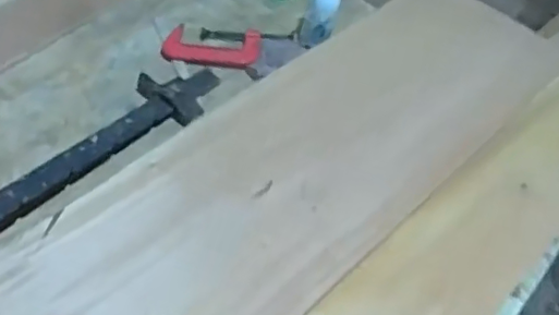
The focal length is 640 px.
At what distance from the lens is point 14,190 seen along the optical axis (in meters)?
0.83

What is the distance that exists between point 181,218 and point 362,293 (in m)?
0.24

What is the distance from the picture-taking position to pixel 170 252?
0.80 meters

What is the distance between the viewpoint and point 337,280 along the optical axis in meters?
0.81

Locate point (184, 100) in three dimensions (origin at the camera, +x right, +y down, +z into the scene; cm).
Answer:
(-15.4, -9.2, 101.8)

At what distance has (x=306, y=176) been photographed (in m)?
0.87

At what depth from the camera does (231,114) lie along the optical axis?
928mm

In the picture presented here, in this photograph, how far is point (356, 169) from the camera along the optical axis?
0.89 m

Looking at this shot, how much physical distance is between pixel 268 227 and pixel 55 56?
0.51 metres

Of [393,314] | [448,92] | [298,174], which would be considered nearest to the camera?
[393,314]

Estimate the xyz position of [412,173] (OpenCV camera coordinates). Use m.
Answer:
(0.182, 0.021, 0.902)

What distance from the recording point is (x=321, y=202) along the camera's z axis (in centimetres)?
86.1

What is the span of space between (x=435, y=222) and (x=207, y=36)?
1.716ft

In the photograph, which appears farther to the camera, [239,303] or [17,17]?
[17,17]

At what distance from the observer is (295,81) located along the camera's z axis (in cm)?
96.3

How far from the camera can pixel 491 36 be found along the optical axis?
114.7 centimetres

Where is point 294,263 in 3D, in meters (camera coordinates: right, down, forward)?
(0.018, 0.131, 0.817)

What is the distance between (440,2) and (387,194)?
495 mm

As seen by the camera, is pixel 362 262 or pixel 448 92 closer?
pixel 362 262

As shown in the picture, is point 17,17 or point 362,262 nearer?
point 362,262

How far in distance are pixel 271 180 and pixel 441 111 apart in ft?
0.96

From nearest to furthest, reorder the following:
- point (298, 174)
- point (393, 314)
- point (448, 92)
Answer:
1. point (393, 314)
2. point (298, 174)
3. point (448, 92)

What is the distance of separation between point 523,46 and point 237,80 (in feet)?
1.67
